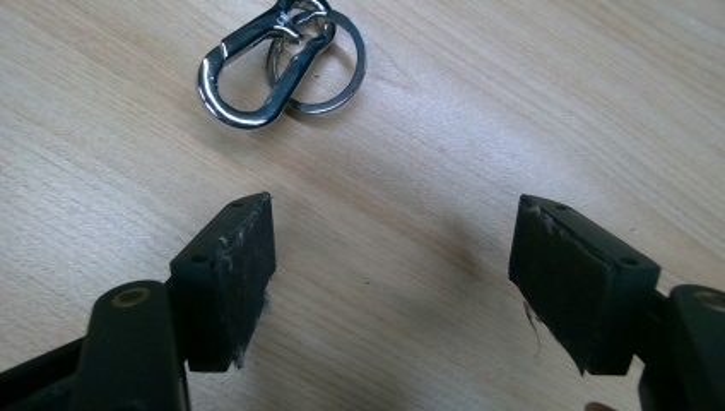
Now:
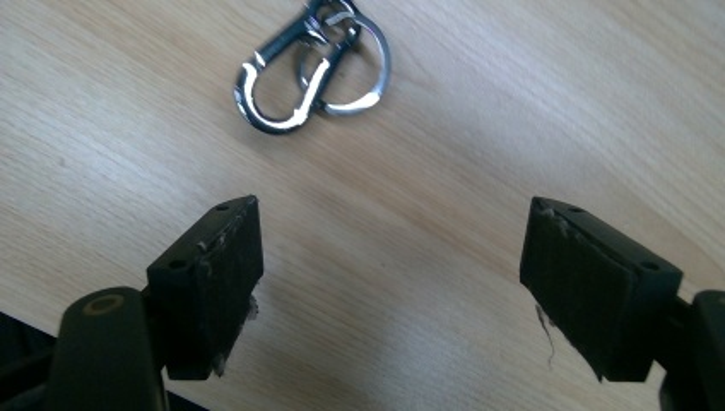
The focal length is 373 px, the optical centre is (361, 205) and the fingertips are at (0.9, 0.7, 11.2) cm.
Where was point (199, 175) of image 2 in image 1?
[157, 182]
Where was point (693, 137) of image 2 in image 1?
[687, 138]
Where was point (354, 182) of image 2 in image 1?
[331, 188]
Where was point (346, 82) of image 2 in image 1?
[319, 83]
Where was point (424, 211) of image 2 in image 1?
[411, 219]
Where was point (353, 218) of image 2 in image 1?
[331, 228]
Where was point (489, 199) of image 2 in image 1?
[478, 204]
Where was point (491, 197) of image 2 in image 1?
[480, 202]
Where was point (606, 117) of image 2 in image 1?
[594, 117]
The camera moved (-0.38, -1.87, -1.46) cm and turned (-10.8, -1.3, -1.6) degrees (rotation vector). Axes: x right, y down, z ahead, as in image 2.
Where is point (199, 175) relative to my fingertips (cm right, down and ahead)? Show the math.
In image 1: (157, 182)
Lens distortion: small
Corrected for the turn = (157, 182) rotated by (10.8, 1.3, 1.6) degrees = (163, 105)
Shift in y = 105 - 175 = -70 px
Pixels from centre = 105 - 205 = -100 px
Depth = (focal length × move down - pixels from centre × move ahead) / shift = (373 × (-1.87) - (-100) × (-1.46)) / (-70) = (-697.51 - 146) / (-70) = -843.51 / (-70) = 12.1 cm
Right of the camera = (x - centre x) × depth / focal length = (199 - 361) × 12.1 / 373 = -5.3 cm
Down from the camera = (y - centre y) × depth / focal length = (175 - 205) × 12.1 / 373 = -1.0 cm
From the fingertips = (right, down, depth) - fingertips = (-5.3, -1.0, 12.1) - (0.9, 0.7, 11.2) = (-6.2, -1.7, 0.9) cm
Would the fingertips close on that exact spot? no
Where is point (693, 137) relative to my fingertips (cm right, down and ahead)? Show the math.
In image 1: (687, 138)
Lens distortion: small
Corrected for the turn = (687, 138) rotated by (10.8, 1.3, 1.6) degrees = (723, 70)
Shift in y = 70 - 137 = -67 px
Pixels from centre = 70 - 205 = -135 px
Depth = (focal length × move down - pixels from centre × move ahead) / shift = (373 × (-1.87) - (-135) × (-1.46)) / (-67) = (-697.51 - 197.1) / (-67) = -894.61 / (-67) = 13.4 cm
Right of the camera = (x - centre x) × depth / focal length = (693 - 361) × 13.4 / 373 = 11.9 cm
Down from the camera = (y - centre y) × depth / focal length = (137 - 205) × 13.4 / 373 = -2.4 cm
From the fingertips = (right, down, depth) - fingertips = (11.9, -2.4, 13.4) - (0.9, 0.7, 11.2) = (11.0, -3.1, 2.2) cm
Would the fingertips close on that exact spot? no
